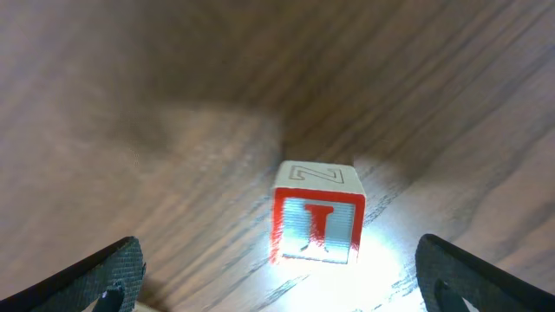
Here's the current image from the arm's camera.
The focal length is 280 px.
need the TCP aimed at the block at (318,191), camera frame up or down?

up

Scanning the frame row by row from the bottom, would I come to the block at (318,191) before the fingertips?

no

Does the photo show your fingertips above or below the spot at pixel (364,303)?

above

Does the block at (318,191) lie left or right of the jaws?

right

